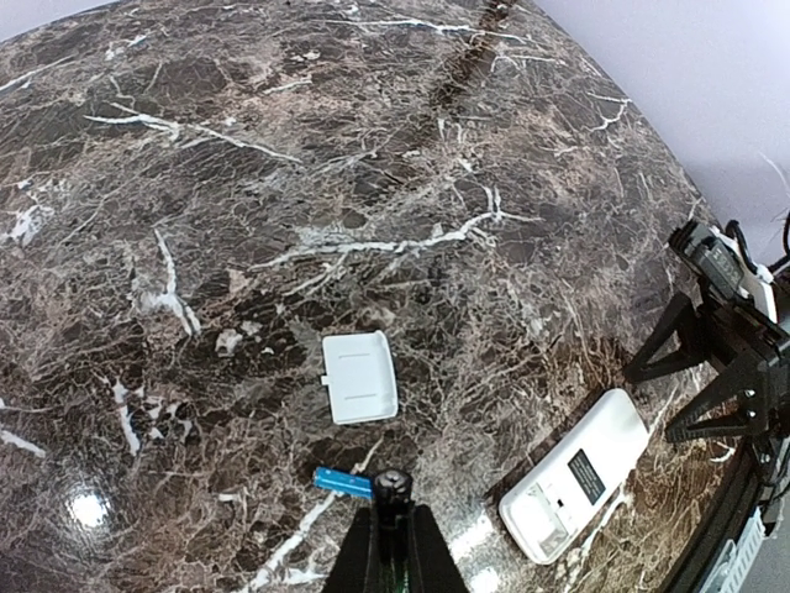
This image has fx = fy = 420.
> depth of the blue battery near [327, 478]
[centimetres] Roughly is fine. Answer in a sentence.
From the viewpoint of this photo, the blue battery near [327, 478] is 20 cm away.
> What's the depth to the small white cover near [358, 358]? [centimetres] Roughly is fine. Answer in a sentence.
The small white cover near [358, 358] sits 23 cm from the camera.
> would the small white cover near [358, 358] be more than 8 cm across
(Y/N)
N
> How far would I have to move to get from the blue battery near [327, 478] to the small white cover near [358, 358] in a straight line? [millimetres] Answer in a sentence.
The distance separating the blue battery near [327, 478] and the small white cover near [358, 358] is roughly 69 mm.
